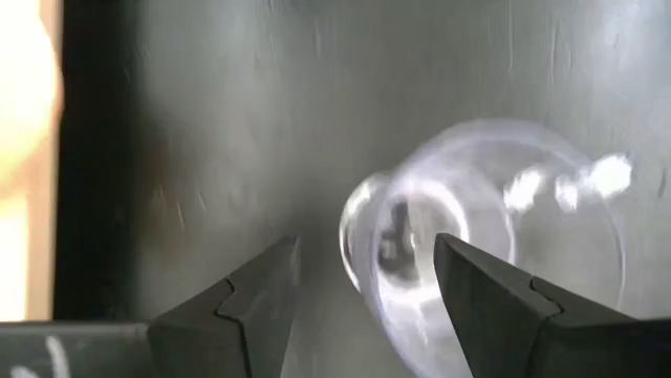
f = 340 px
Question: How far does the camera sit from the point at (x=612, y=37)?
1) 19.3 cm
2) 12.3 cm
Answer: 1) 19.3 cm

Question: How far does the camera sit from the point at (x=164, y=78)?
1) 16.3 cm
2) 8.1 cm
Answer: 1) 16.3 cm

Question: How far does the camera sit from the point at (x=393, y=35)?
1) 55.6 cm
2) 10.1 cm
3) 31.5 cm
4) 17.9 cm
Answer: 4) 17.9 cm

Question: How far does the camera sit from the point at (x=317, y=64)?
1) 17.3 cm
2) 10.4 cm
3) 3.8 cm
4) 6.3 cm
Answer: 1) 17.3 cm

